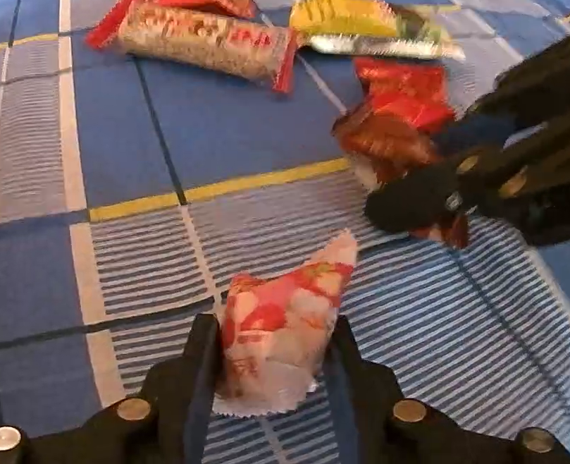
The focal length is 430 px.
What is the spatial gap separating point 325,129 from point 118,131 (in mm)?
99

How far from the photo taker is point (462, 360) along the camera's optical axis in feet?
0.463

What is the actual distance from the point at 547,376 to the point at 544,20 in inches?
17.92

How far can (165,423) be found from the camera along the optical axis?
0.239 feet

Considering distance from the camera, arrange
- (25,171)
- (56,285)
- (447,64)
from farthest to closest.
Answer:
(447,64)
(25,171)
(56,285)

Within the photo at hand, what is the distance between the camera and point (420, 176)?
0.143m

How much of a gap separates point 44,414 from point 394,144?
0.505 ft

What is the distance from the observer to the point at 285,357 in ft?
0.311

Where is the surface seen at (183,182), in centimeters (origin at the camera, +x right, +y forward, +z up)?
(-4.1, 17.2, 2.0)

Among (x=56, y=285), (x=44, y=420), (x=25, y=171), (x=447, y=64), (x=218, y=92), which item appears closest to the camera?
(x=44, y=420)

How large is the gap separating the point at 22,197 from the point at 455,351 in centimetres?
17.7

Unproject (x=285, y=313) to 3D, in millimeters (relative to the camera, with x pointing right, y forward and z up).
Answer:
(0, 100, -19)

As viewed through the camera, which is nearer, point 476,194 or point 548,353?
point 476,194

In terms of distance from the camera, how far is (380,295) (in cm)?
15.4

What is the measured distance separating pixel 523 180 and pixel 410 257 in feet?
0.230

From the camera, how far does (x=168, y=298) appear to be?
0.460ft

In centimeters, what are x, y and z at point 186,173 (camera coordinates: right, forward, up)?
(-4.1, 17.6, 2.4)

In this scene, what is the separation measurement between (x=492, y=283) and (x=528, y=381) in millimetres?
44

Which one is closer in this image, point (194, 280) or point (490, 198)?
point (490, 198)

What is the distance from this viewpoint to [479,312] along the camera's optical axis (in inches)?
6.07

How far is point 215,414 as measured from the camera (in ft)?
0.391

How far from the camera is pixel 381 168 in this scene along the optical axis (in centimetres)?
16.9

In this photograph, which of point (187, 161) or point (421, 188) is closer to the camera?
point (421, 188)
